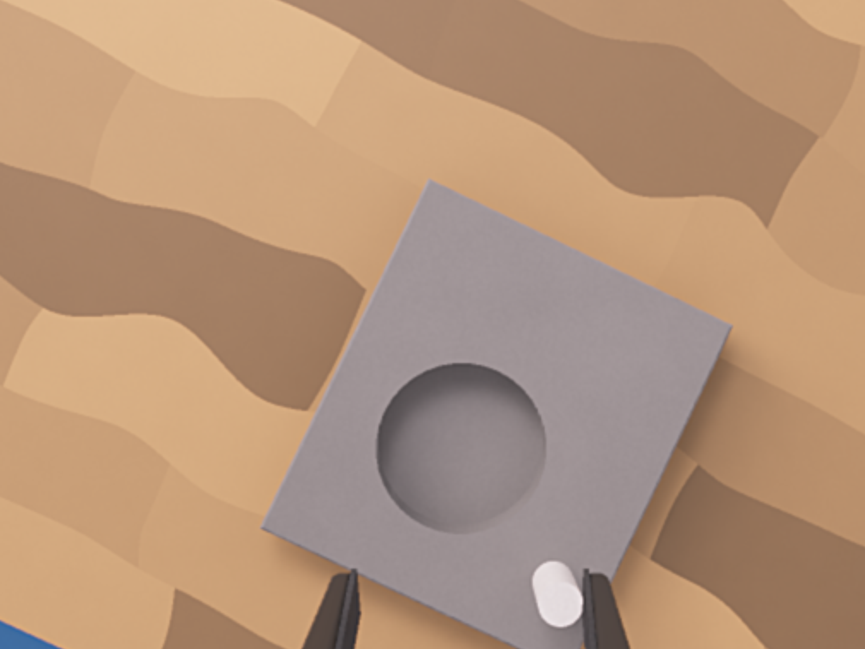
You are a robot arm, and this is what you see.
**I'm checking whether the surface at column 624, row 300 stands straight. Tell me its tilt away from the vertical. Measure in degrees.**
90

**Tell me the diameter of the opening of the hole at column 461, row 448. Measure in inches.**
1

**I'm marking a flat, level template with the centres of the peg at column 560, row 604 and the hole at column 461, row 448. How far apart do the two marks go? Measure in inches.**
1

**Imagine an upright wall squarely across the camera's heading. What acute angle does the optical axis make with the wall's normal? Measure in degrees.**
87

